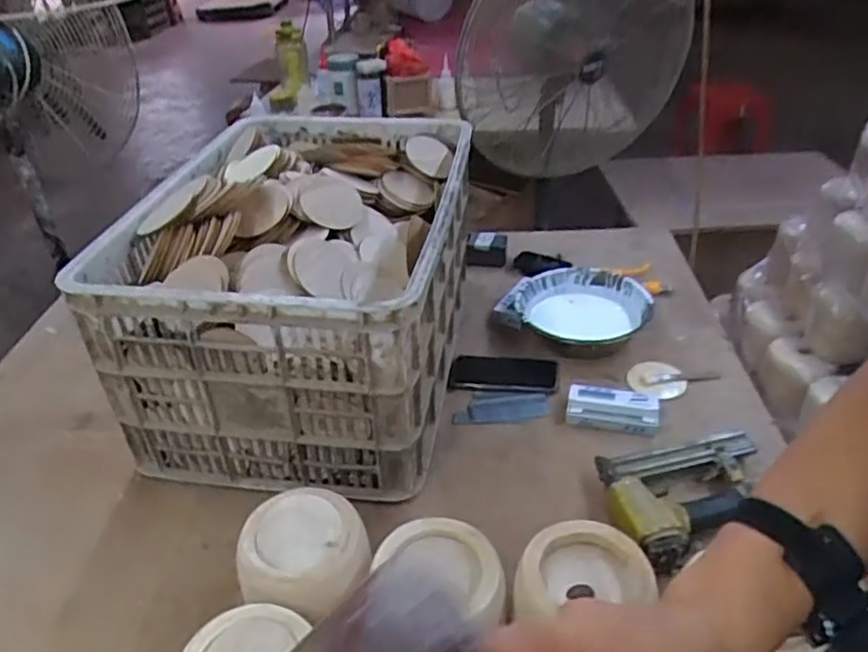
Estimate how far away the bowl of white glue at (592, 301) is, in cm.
114.8
